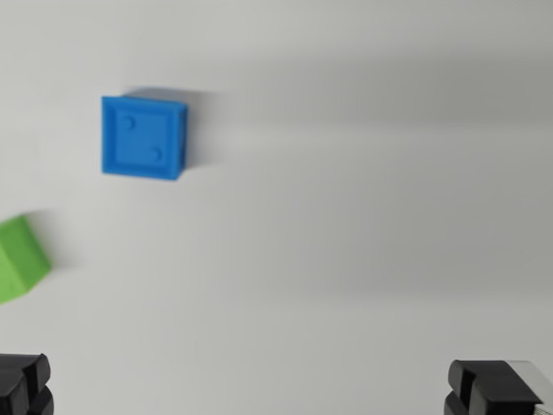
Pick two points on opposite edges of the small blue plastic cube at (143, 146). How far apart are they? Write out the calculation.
Physical size ~ 5.4 cm
Edges: (142, 176), (145, 99)
Size in the image = sqrt((145 - 142)**2 + (176 - 99)**2) = 77 px
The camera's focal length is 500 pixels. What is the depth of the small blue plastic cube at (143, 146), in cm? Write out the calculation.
Depth = focal length * physical size / size in the image = 500 * 5.4 / 77 = 35.1 cm
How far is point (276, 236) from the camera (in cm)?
42.8
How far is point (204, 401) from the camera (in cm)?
46.6
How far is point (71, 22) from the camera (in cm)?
38.2
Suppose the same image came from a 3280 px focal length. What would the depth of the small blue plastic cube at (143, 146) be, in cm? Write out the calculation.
Depth = focal length * physical size / size in the image = 3280 * 5.4 / 77 = 230.0 cm
